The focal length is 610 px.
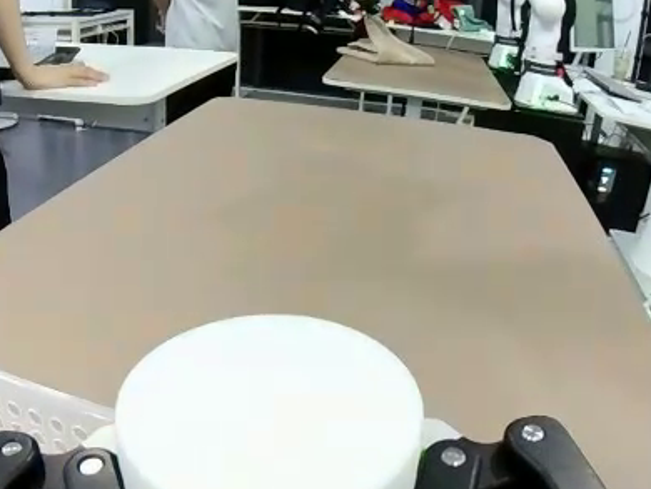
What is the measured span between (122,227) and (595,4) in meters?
2.732

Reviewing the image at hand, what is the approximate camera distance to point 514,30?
8.705 ft

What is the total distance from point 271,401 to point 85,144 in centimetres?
369.3

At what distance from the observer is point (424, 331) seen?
43.8 cm

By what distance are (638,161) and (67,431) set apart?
2.846 metres

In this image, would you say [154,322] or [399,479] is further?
[154,322]

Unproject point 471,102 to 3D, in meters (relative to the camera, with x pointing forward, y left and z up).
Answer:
(1.792, -0.454, 0.430)

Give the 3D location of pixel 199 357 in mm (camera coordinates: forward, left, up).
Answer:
(116, 25, -23)

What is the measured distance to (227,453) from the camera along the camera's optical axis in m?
0.095

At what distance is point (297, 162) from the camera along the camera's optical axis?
754 millimetres

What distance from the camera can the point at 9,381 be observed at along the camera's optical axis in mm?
229

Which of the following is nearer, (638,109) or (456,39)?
(638,109)

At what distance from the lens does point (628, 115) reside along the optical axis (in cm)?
178.6

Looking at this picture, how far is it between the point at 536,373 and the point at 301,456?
1.133ft

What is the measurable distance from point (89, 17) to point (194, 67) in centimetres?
272.4

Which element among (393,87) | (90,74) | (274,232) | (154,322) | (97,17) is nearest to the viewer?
(154,322)

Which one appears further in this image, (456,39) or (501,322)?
(456,39)

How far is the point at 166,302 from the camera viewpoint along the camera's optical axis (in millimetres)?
436

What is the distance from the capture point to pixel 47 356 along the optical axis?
14.15 inches

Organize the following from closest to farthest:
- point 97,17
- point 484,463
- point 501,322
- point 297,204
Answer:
1. point 484,463
2. point 501,322
3. point 297,204
4. point 97,17

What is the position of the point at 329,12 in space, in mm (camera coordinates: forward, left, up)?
(3993, -48, 1606)

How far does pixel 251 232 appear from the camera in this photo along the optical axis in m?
0.559

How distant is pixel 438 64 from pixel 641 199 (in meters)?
1.205
